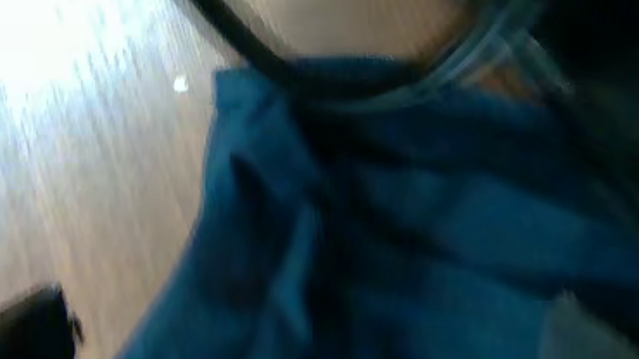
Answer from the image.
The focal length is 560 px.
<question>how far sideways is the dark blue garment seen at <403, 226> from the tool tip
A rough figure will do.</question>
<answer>1 in right, approximately.</answer>
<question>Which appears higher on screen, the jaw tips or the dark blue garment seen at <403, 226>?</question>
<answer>The dark blue garment seen at <403, 226> is higher in the picture.</answer>
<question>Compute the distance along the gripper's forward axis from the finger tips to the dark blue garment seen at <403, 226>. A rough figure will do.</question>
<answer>Roughly 3 in.</answer>
